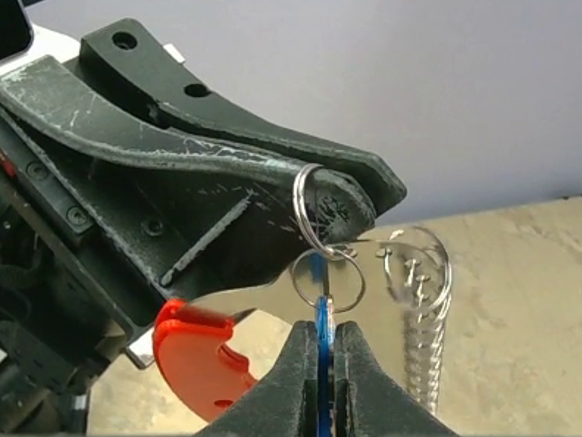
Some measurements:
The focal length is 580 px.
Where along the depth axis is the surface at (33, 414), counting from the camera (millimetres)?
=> 522 millimetres.
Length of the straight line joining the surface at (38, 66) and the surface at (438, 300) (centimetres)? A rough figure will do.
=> 14 centimetres.
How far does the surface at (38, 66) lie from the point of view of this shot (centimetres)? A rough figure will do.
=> 18 centimetres.
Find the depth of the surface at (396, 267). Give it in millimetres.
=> 138 millimetres.
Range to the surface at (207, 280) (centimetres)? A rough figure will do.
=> 18 centimetres.
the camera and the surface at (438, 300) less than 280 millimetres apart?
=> Yes.
